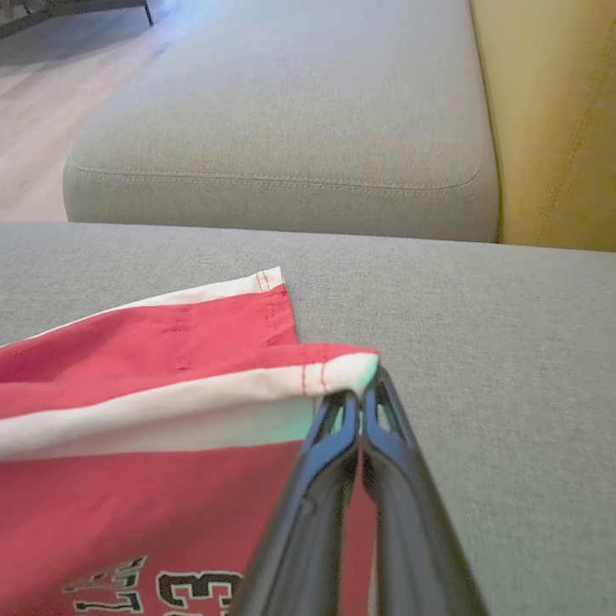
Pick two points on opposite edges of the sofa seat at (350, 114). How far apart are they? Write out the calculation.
Physical span ≈ 50.7 cm
Endpoints: (110, 102), (487, 121)
Span in the image = √((487 - 110)² + (121 - 102)²) = 377 px
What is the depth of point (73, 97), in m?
1.435
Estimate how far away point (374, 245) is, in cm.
34.2
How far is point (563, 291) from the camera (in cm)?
30.5
